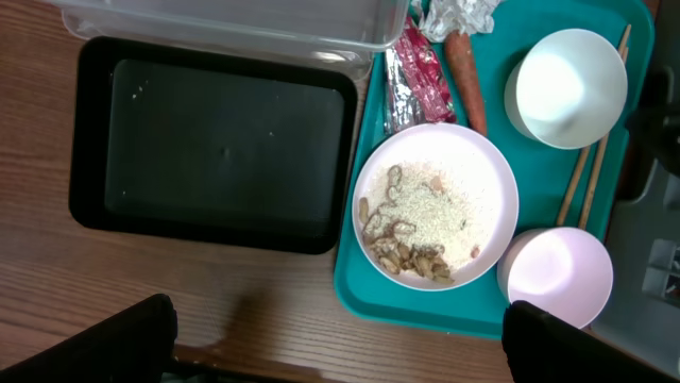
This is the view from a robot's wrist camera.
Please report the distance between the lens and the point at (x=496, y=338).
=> 41.4 centimeters
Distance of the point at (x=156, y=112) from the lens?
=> 36.9 centimeters
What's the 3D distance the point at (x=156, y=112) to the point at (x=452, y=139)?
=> 32.1 centimeters
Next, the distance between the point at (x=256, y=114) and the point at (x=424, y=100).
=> 18.0 centimeters
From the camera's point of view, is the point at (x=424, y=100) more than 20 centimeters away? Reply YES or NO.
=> YES
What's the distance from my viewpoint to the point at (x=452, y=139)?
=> 37.7 centimeters
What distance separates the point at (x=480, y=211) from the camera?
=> 39.7 centimeters
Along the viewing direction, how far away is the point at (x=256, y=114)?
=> 37.5 centimeters
